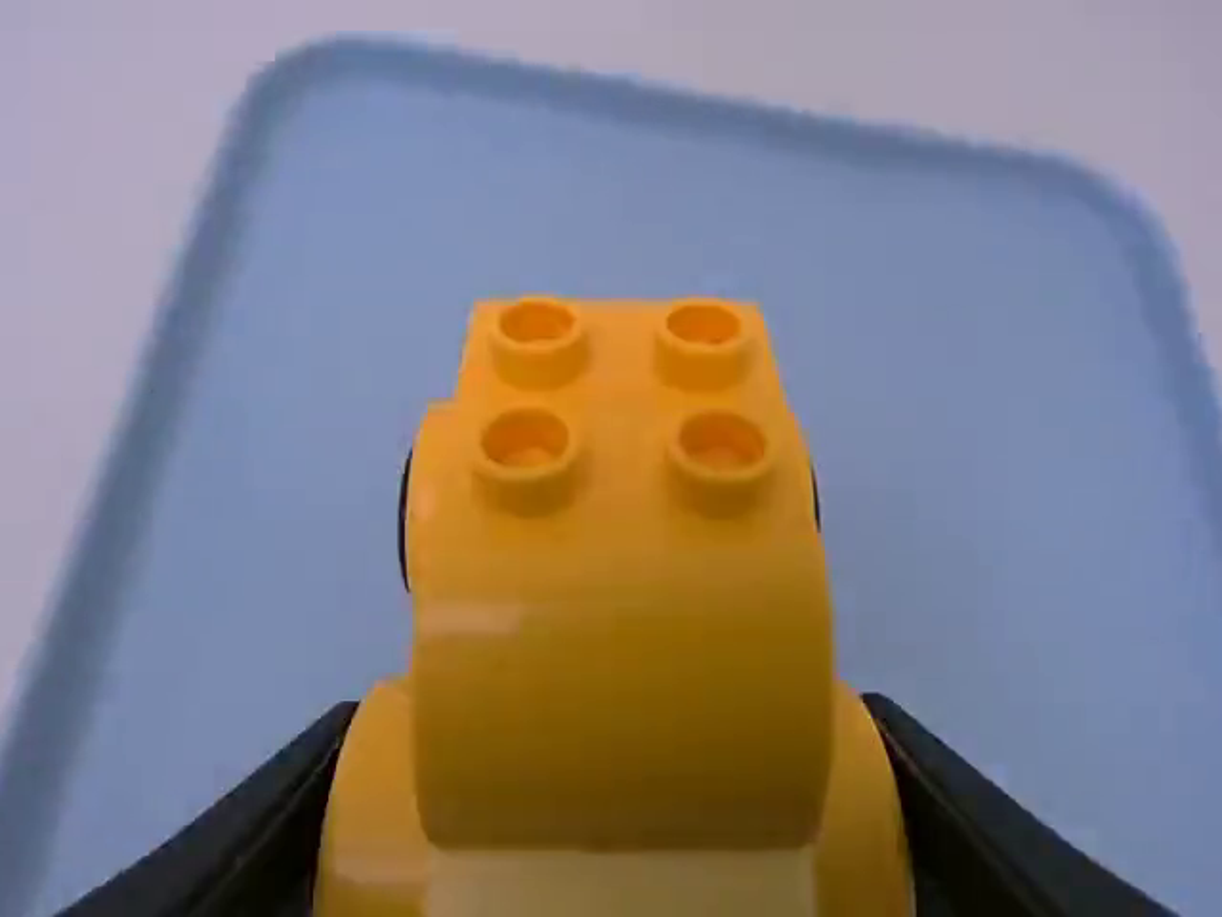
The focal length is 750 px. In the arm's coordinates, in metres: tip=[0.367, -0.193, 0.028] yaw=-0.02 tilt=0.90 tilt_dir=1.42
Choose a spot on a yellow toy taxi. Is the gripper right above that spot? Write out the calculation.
Yellow toy taxi: pixel (621, 707)
Spot straight below the gripper: (618, 742)
Offset right in the picture ≈ -0.005 m
Offset up in the picture ≈ 0.000 m
Picture right, in the arm's axes = (cos(yaw), sin(yaw)) = (cos(-0.02), sin(-0.02)) = (1.000, -0.020)
Picture up, in the arm's axes = (-sin(yaw), cos(yaw)) = (0.020, 1.000)
Move = offset right × picture right + offset up × picture up = -0.005 × (1.000, -0.020) + 0.000 × (0.020, 1.000) = (-0.005, 0.000) m
Goal = tip + move = (0.367, -0.193) + (-0.005, 0.000) = (0.362, -0.193) m
Length of the move = √((-0.005)² + 0.000²) = 0.005 m
Lined up (within 0.02 m)? 0.005 < 0.02, so yes
